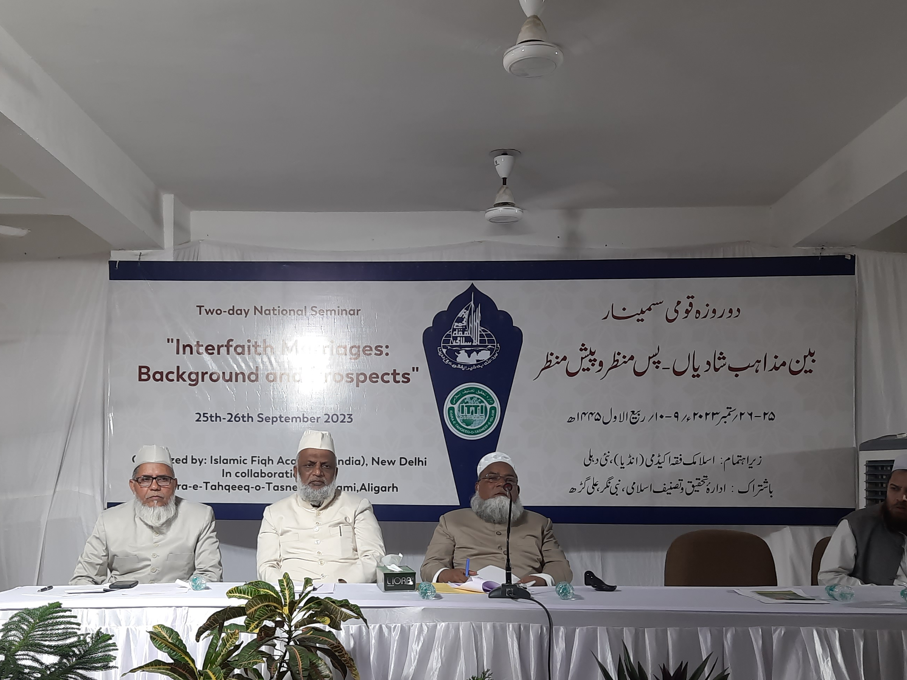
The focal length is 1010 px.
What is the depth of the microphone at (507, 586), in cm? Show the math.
Edges: (507, 498), (526, 599)
Actual span across the view ≈ 36.0 cm
Apparent span = √((526 - 507)² + (599 - 498)²) = 103 px
Distance from the camera = focal length · actual span / apparent span = 1010 · 36.0 / 103 = 353.0 cm
